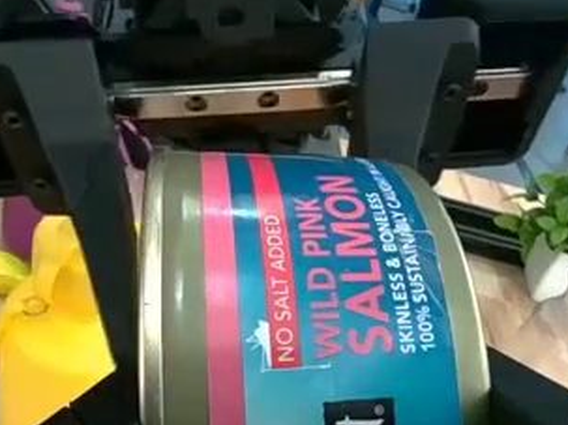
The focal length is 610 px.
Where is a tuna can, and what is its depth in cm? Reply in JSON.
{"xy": [315, 373], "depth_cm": 7.5}
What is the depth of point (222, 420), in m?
0.07
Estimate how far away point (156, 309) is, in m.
0.08
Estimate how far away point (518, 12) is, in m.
0.15
